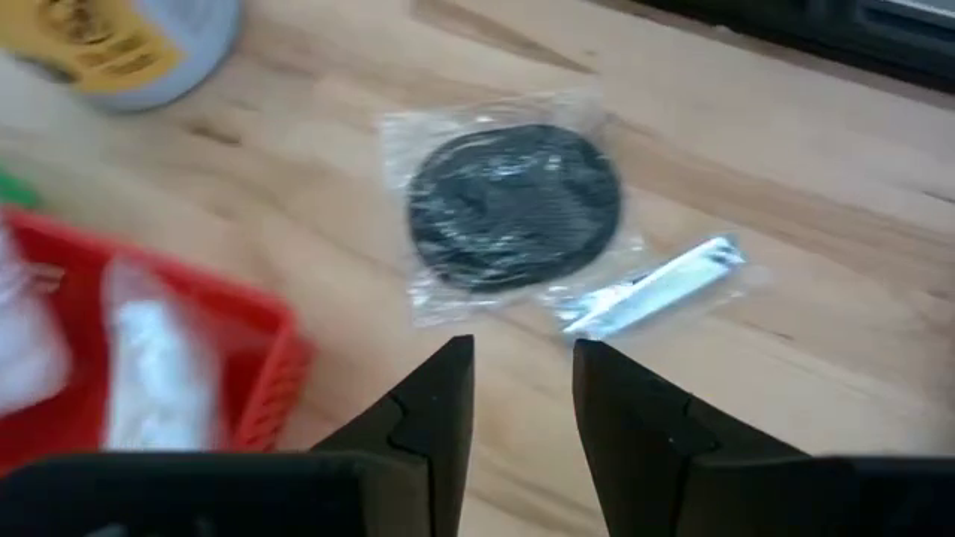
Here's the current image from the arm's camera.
Input: On the screen, to get to the red basket located at (57, 427), which vertical direction does the black round disc need to take?
a. up
b. down
Output: b
Input: The red basket located at (57, 427) stays where it is. Does the black round disc need to be moved left or right to reach it?
a. right
b. left
Output: b
Input: is a 9 inches opening between the fingers too small for the black round disc?
a. No
b. Yes
Output: a
